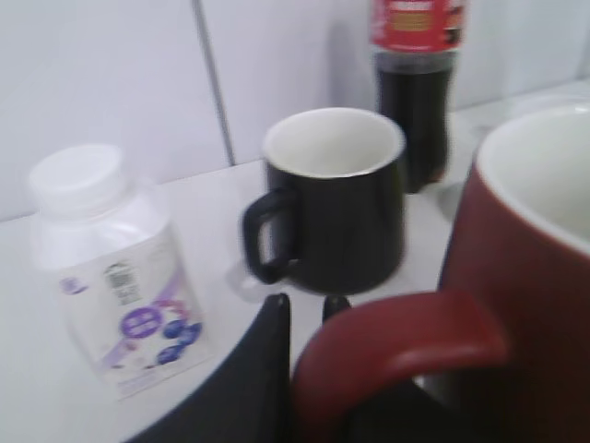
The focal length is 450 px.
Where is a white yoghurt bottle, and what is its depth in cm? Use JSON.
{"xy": [114, 268], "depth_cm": 19.2}
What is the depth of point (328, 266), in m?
0.263
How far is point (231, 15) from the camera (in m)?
0.347
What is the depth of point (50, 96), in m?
0.335
